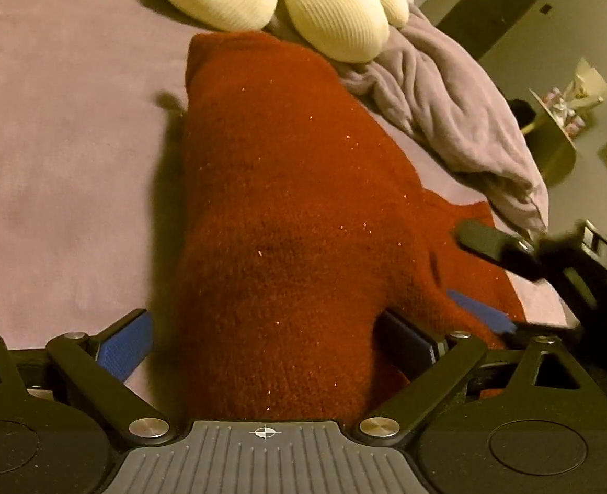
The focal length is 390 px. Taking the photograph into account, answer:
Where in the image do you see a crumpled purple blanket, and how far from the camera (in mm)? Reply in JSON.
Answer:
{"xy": [446, 104], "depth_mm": 505}

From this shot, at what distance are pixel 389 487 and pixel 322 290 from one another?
0.087 meters

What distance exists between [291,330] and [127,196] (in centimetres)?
13.3

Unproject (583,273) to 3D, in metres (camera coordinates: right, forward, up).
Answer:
(0.135, 0.151, -0.015)

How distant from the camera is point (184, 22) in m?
0.355

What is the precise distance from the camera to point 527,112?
1.946 metres

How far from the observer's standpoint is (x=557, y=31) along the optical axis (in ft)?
6.646

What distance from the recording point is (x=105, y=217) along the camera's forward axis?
0.605 feet

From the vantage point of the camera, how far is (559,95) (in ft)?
5.258

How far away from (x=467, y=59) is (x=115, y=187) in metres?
0.598

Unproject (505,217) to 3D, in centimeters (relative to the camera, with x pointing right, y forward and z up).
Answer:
(33.8, 58.7, 4.3)

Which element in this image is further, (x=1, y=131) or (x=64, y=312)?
(x=1, y=131)

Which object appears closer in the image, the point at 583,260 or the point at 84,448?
the point at 84,448

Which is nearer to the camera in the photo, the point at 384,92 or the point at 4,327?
the point at 4,327

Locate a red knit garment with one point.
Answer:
(289, 199)

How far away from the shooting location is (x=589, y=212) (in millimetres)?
1651

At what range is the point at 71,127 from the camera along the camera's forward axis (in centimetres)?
20.0

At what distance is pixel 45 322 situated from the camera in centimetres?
13.8
